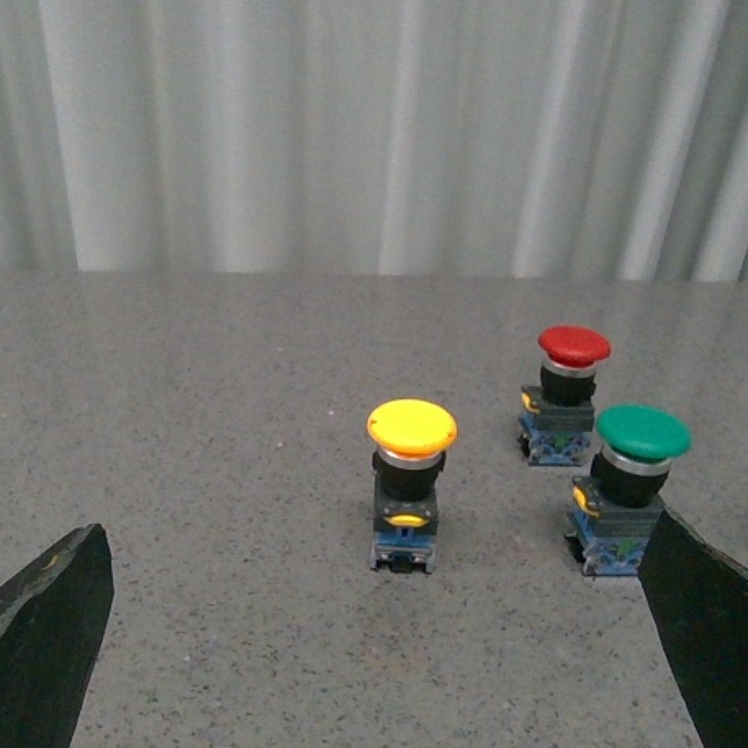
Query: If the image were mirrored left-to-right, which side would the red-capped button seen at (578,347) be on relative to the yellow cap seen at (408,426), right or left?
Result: left
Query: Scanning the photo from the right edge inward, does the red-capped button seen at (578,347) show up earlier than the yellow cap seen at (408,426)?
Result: yes
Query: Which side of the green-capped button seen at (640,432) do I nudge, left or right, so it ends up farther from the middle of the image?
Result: left
